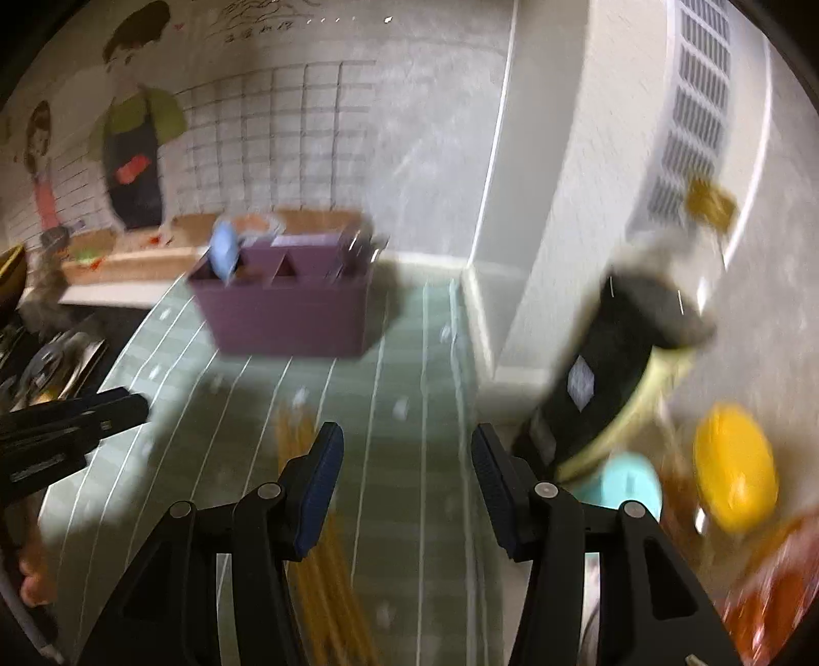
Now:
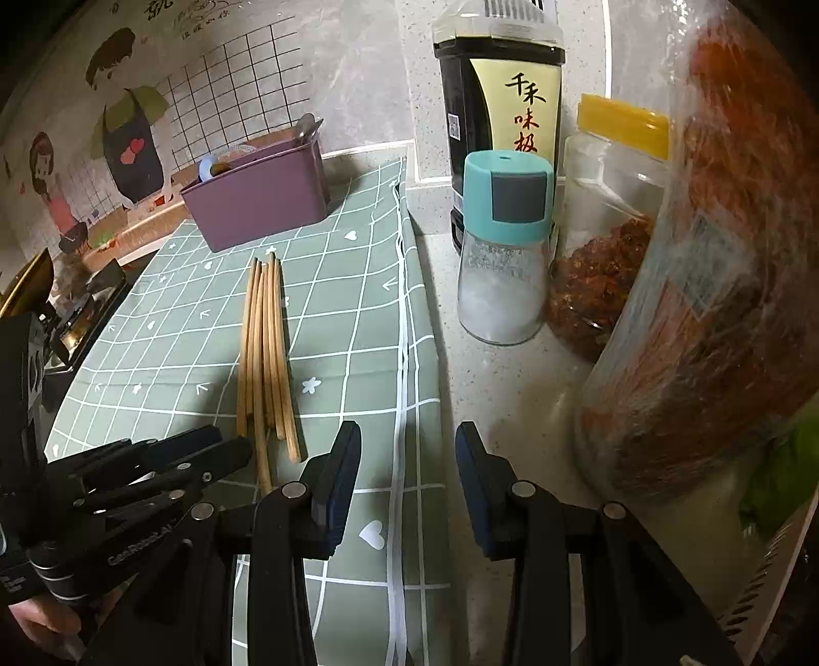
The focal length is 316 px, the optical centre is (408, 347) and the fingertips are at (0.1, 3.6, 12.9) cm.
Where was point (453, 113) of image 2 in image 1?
[591, 369]
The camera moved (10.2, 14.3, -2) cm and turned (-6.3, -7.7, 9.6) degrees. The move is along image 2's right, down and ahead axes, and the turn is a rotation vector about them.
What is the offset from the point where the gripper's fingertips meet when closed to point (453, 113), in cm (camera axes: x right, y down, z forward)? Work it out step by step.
In image 1: (591, 369)
Lens distortion: significant, but it mostly cancels in the depth
Without the rotation = (591, 369) rotated by (6.3, 7.7, -9.6) degrees = (652, 297)
Disparity in x = 652 - 453 = 199 px
Pixels from centre = 652 - 408 = 244 px
Depth = (focal length * move right - pixels from centre * move ahead) / disparity = (316 * 10.2 - 244 * (-2)) / 199 = (3223.2 - (-488)) / 199 = 3711.2 / 199 = 18.6 cm
Right of the camera ~ 3.4 cm
Down from the camera ~ -17.5 cm
From the fingertips = (right, down, depth) - fingertips = (3.4, -17.5, 18.6) - (0.1, 3.6, 12.9) = (3.3, -21.1, 5.7) cm
Is that point where the fingertips would close? no
